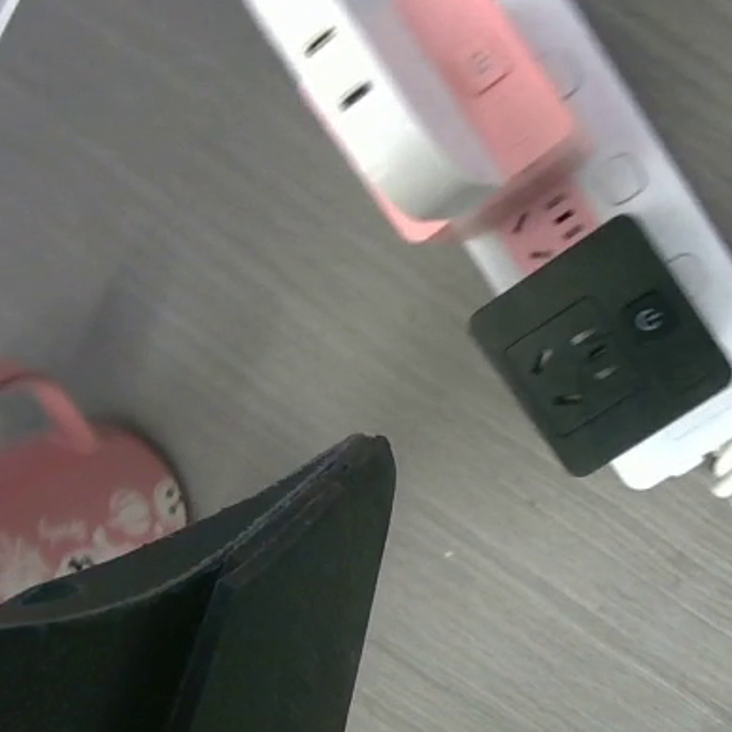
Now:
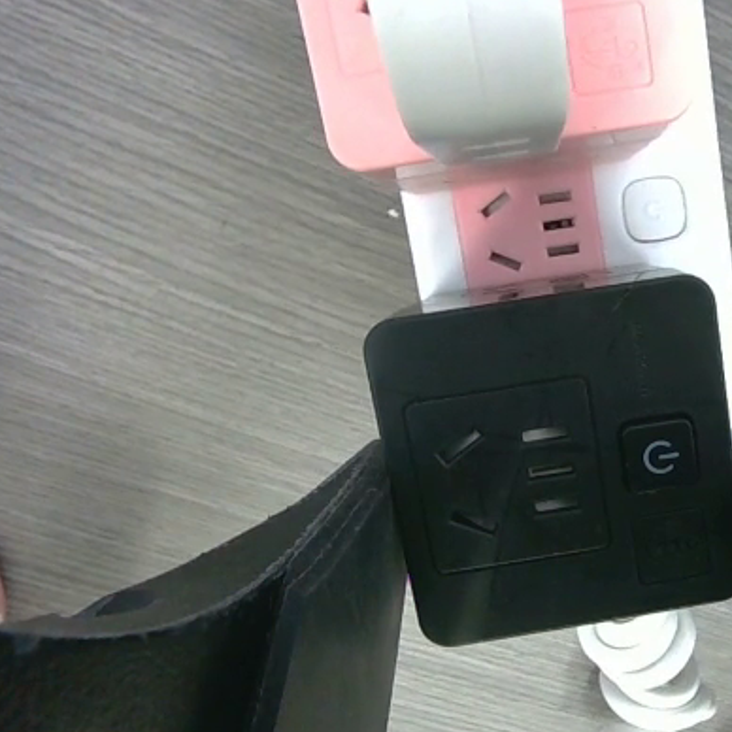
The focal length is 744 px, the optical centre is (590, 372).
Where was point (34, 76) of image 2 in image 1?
[322, 200]
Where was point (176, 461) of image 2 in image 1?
hidden
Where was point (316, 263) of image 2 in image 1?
[467, 360]
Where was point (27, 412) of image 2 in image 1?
[242, 418]
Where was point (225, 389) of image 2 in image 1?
hidden
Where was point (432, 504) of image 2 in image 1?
moved
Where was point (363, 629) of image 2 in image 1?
on the gripper
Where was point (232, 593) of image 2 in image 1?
on the gripper
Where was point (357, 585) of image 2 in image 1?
on the gripper
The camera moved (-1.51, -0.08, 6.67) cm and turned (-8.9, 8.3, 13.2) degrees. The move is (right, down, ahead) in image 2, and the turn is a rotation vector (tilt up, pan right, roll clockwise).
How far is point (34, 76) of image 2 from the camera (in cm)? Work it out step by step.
In image 1: (322, 200)
Lens distortion: too large to triangulate
Depth ~ 20.2 cm
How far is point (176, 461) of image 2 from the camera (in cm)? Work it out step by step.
In image 1: hidden, so can't triangulate
Depth ~ 24.0 cm
